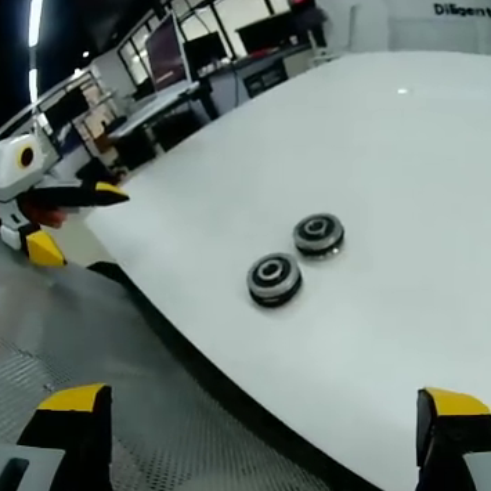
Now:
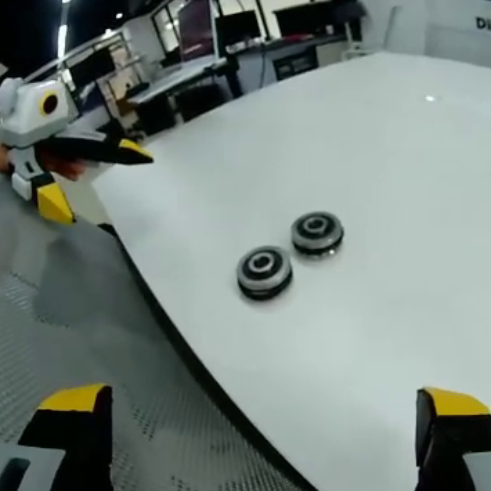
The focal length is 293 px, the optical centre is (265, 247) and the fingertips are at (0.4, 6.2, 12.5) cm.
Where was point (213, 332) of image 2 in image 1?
[231, 344]
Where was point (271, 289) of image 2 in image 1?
[282, 295]
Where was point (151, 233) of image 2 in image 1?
[146, 260]
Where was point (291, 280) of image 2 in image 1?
[301, 284]
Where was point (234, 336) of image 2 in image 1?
[252, 345]
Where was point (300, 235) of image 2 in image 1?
[303, 238]
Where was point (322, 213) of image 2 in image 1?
[321, 215]
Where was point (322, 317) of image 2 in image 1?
[337, 314]
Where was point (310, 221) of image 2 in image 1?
[310, 224]
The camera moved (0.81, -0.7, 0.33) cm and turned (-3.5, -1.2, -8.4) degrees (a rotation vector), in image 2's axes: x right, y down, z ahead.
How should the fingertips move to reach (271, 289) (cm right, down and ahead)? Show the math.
Same point in image 1: (282, 295)
Lens distortion: small
Corrected for the turn = (282, 295) rotated by (3.5, 1.2, 8.4) degrees = (282, 279)
Shift in x = 282 - 271 = 11 px
Pixels from centre = 282 - 265 = 17 px
Depth = (focal length * move right - pixels from centre * move ahead) / shift = (293 * 0.81 - 17 * 0.33) / 11 = (237.33 - 5.61) / 11 = 231.72 / 11 = 21.1 cm
Right of the camera = (x - centre x) * depth / focal length = (271 - 265) * 21.1 / 293 = 0.4 cm
Down from the camera = (y - centre y) * depth / focal length = (289 - 247) * 21.1 / 293 = 3.0 cm
From the fingertips = (right, down, depth) - fingertips = (0.4, 3.0, 21.1) - (0.4, 6.2, 12.5) = (0.0, -3.2, 8.6) cm
Between the fingers? no
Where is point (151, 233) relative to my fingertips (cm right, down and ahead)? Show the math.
Same point in image 1: (146, 260)
Lens distortion: small
Corrected for the turn = (146, 260) rotated by (3.5, 1.2, 8.4) degrees = (154, 225)
Shift in y = 225 - 233 = -8 px, too small to triangulate
Depth: about 32.4 cm
Right of the camera: about -13.3 cm
Down from the camera: about -1.6 cm
From the fingertips = (right, down, depth) - fingertips = (-13.3, -1.6, 32.4) - (0.4, 6.2, 12.5) = (-13.7, -7.8, 19.9) cm
Between the fingers? no
